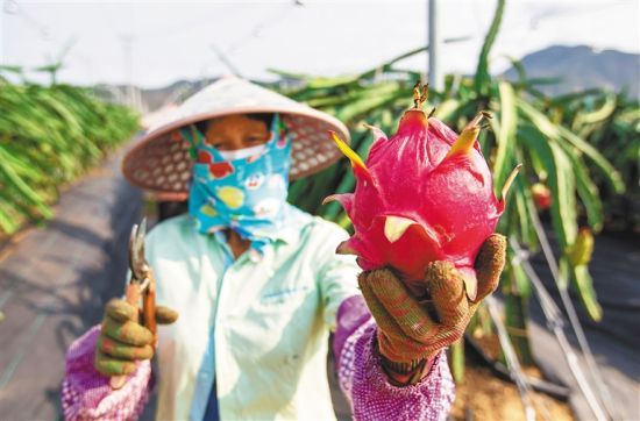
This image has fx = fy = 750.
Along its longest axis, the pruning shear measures 8.0 inches.
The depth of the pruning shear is 35.5 inches.
